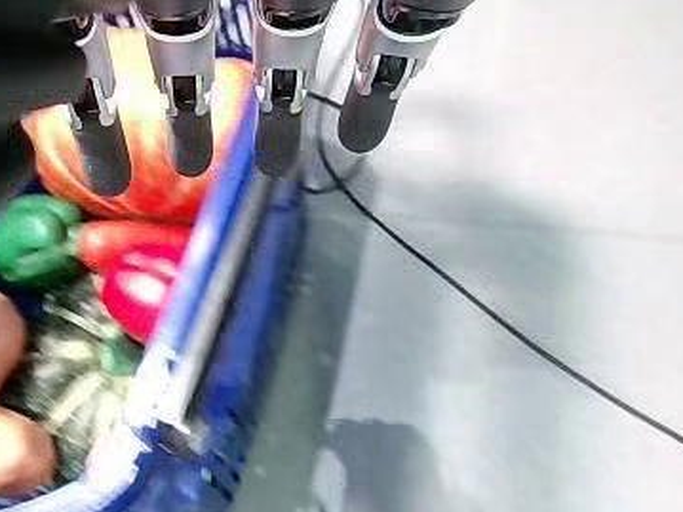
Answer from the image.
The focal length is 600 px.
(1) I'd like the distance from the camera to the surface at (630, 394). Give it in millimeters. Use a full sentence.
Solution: The camera sees the surface at (630, 394) at a depth of 632 millimetres.
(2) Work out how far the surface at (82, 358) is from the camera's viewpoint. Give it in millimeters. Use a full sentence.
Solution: Along the camera's viewing axis, the surface at (82, 358) is 459 millimetres out.
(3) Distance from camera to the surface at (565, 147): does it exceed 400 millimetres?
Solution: yes
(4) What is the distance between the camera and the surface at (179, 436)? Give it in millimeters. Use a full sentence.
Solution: The surface at (179, 436) appears at a camera distance of 235 millimetres.
